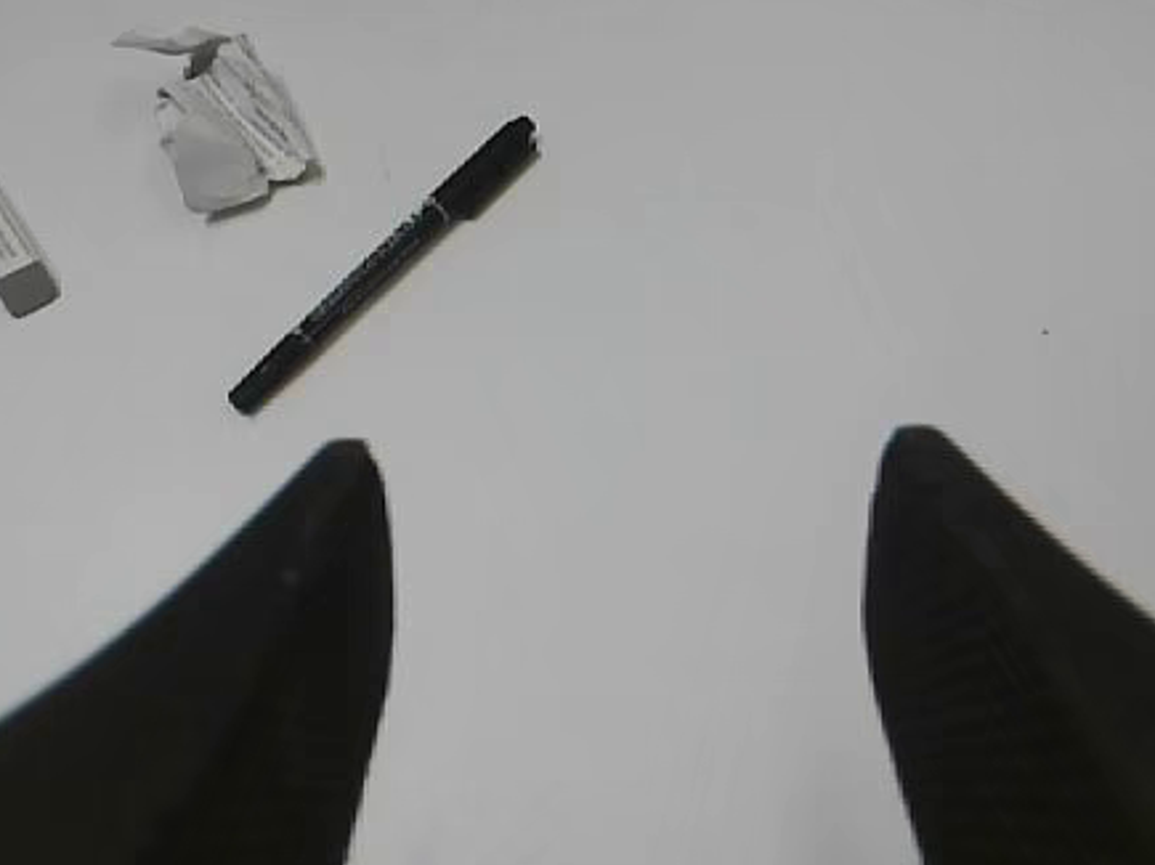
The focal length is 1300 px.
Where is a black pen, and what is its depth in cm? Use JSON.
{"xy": [471, 187], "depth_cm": 42.8}
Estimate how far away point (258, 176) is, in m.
0.439
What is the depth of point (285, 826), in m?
0.089
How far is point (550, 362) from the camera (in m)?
0.396
